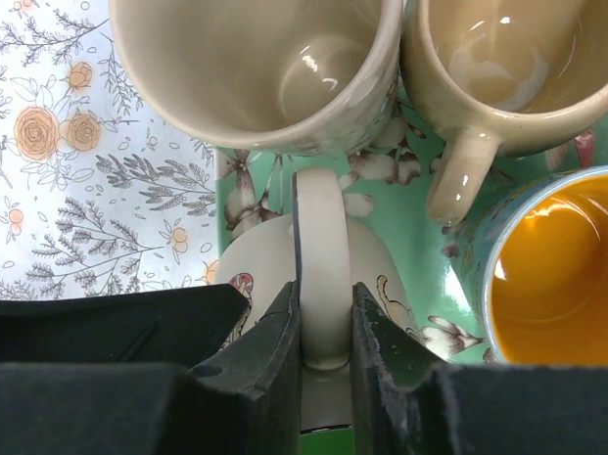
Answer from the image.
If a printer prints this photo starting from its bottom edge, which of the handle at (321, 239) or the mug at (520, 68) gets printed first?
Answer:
the handle
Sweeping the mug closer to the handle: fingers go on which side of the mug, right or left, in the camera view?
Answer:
right
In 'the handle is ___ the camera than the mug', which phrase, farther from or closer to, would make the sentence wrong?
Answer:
farther from
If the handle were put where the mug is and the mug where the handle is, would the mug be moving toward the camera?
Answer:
yes
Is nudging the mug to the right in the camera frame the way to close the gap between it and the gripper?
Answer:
no
